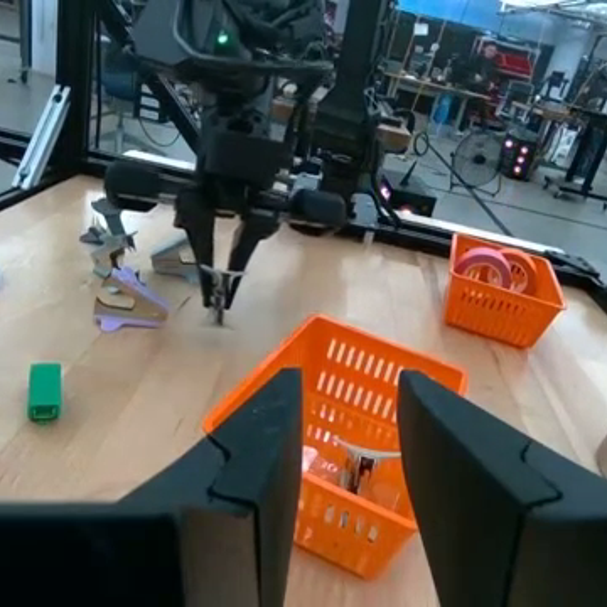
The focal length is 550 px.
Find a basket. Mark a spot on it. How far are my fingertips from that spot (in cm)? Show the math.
Where the fingertips would meet: at (357, 395), depth ≈ 10.9 cm
Basket: at (493, 311), depth ≈ 52.6 cm
Forward = object depth - fingertip depth = 52.6 - 10.9 = 41.7 cm
Right of the fingertips ≈ 17.2 cm
Down from the fingertips ≈ -1.1 cm
Total distance = √(forward² + right² + down²) = √(41.7² + 17.2² + (-1.1)²) = 45.1 cm
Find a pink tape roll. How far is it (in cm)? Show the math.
Location: (481, 263)
Edge pixels: (460, 257), (510, 272)
Size in the image = √((510 - 460)² + (272 - 257)²) = 52 px
Actual size ≈ 5.6 cm
Depth = focal length · actual size / size in the image = 550 · 5.6 / 52 = 59.2 cm
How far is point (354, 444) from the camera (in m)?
0.355
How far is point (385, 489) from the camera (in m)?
0.320
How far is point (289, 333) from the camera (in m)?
0.468
